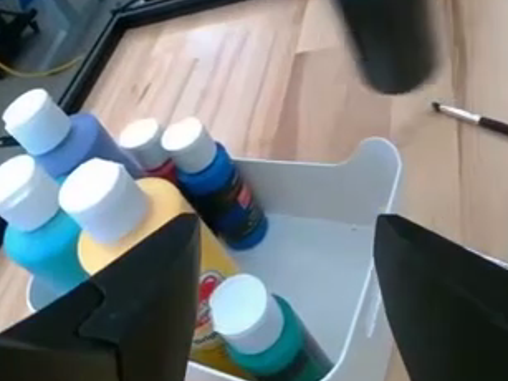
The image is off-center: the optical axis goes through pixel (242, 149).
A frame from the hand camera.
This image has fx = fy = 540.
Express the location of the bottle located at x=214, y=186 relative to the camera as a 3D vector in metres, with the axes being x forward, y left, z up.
[0.320, 0.017, -0.022]
